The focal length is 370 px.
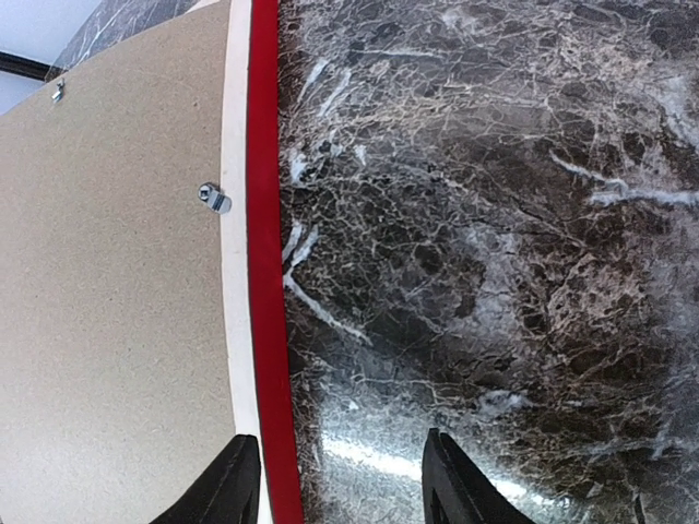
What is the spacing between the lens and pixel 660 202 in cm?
8.2

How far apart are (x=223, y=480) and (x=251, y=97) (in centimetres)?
15.5

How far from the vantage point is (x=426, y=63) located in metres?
0.123

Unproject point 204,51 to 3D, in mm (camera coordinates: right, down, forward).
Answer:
(-74, -116, 174)

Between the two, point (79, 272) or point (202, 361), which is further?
point (79, 272)

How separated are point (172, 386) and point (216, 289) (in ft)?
0.185

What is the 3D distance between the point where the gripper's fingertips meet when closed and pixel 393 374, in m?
0.040

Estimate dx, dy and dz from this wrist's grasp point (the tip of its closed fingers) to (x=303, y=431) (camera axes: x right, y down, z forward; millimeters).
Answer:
(-16, 20, 54)

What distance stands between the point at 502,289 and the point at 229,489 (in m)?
0.094

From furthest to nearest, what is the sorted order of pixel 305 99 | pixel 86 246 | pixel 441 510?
pixel 86 246, pixel 305 99, pixel 441 510

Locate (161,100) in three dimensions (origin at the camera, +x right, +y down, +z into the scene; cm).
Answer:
(-10.2, -9.2, 18.3)

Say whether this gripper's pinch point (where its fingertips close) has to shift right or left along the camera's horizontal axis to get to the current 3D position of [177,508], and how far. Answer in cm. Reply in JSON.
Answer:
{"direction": "left", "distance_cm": 3.2}

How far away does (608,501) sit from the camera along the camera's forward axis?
0.082 m

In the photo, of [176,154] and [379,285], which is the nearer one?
[379,285]

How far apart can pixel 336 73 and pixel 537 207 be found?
98 millimetres

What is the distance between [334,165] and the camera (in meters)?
0.144

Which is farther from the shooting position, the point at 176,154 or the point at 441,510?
the point at 176,154

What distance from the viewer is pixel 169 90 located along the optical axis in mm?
182

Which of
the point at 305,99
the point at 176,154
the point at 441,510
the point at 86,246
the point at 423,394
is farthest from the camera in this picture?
the point at 86,246

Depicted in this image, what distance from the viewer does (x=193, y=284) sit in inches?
6.44

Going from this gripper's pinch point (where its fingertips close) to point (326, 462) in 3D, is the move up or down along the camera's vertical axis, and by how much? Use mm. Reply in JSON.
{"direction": "down", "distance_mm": 31}

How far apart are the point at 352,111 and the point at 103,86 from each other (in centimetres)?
19.6

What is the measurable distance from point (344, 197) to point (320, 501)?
0.130 m

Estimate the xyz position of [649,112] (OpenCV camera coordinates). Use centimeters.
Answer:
(9.6, -4.7, 8.2)

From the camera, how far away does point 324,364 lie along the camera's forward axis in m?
0.143

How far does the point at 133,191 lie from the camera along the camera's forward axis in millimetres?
184

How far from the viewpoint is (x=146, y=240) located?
0.177 meters
